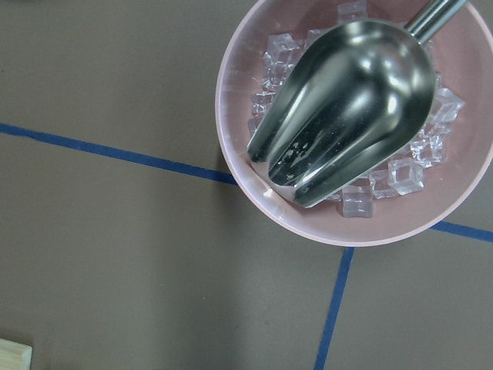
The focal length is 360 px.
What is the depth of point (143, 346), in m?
0.38
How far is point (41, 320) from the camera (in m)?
0.39
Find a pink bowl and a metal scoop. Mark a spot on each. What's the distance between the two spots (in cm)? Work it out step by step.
Pink bowl: pixel (464, 42), depth ~ 25.7 cm
Metal scoop: pixel (353, 102), depth ~ 25.3 cm
Difference in the image plane ~ 9.4 cm
Depth difference = 25.7 - 25.3 = 0.4 cm
Distance = sqrt(difference in the image plane**2 + depth difference**2) = sqrt(9.4**2 + 0.4**2) = 9.4 cm
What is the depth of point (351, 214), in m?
0.30
